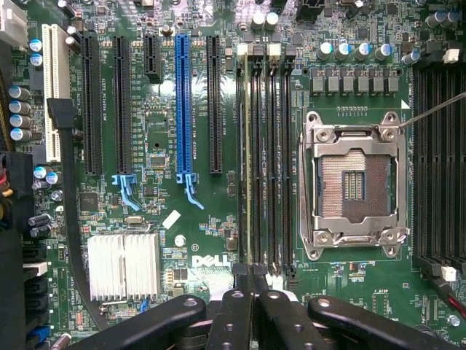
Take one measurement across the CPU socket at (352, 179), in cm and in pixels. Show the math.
Real size ≈ 8.3 cm
Opposite edges: (351, 126), (354, 246)
Size in pixels = √((354 − 351)² + (246 − 126)²) = 120 px
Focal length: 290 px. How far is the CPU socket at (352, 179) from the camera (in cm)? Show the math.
Distance from the camera = focal length × real size / size in pixels = 290 × 8.3 / 120 = 20.1 cm
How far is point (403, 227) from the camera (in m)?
0.202
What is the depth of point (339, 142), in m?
0.195
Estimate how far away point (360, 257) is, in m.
0.204
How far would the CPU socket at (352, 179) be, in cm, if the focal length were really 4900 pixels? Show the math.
Distance from the camera = focal length × real size / size in pixels = 4900 × 8.3 / 120 = 338.9 cm
